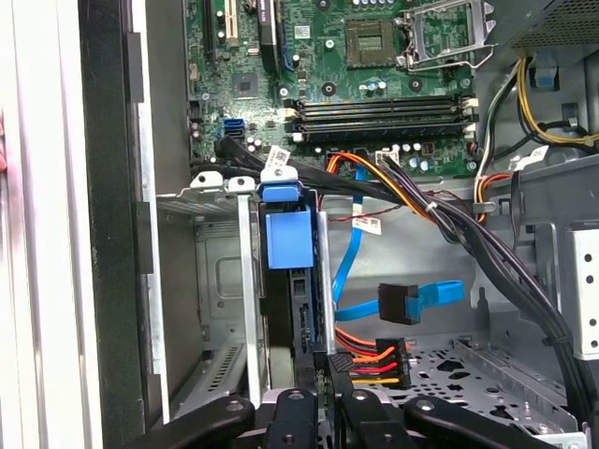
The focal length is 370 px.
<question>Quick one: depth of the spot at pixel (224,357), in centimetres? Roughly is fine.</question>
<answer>28 cm.</answer>
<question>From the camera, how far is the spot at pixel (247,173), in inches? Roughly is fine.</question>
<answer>10 in.</answer>
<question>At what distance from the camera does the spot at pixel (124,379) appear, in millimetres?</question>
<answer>157 mm.</answer>
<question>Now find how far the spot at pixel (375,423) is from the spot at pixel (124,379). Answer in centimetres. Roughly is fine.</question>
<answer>11 cm.</answer>
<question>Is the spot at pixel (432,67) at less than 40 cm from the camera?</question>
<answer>Yes.</answer>
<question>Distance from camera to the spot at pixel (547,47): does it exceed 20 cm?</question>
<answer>Yes.</answer>
